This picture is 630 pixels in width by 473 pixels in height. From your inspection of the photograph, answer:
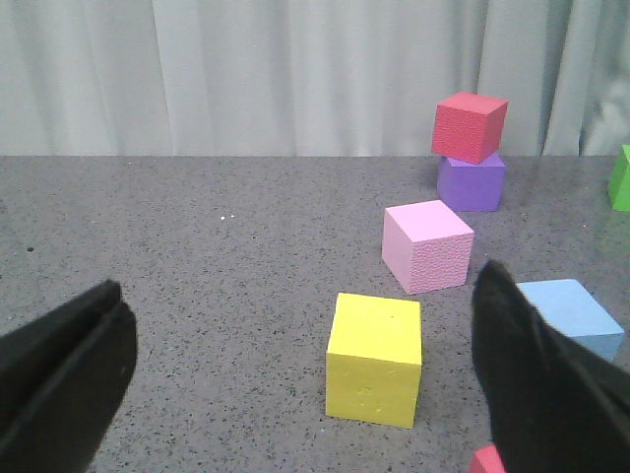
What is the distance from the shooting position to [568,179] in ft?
2.133

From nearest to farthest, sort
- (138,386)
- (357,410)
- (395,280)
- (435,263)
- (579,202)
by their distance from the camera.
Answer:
(357,410) < (138,386) < (435,263) < (395,280) < (579,202)

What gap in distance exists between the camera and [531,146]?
0.715m

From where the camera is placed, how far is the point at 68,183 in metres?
0.653

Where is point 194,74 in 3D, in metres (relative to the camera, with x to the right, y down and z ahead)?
(-0.168, -0.194, 0.670)

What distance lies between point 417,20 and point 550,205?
28.9cm

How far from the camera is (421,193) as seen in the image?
2.036 ft

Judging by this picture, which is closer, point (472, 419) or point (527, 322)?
point (527, 322)

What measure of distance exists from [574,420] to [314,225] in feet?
1.602

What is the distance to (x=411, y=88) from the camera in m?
0.677

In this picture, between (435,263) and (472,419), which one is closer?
(472,419)

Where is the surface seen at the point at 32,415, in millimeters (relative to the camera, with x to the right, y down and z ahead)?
(-38, 27, 65)

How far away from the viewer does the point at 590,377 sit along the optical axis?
0.069 m

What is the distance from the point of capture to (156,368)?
0.377m

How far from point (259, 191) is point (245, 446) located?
36.2 centimetres

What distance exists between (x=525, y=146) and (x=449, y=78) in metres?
0.157

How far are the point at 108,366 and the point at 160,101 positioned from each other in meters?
0.662

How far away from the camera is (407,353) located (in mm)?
306

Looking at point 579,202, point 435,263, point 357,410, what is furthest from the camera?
point 579,202

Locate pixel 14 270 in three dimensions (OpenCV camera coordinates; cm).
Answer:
(-30.1, 5.6, 48.7)

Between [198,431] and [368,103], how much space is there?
1.631ft

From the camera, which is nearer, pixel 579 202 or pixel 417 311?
pixel 417 311

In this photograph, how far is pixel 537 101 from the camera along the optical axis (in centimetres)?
67.9
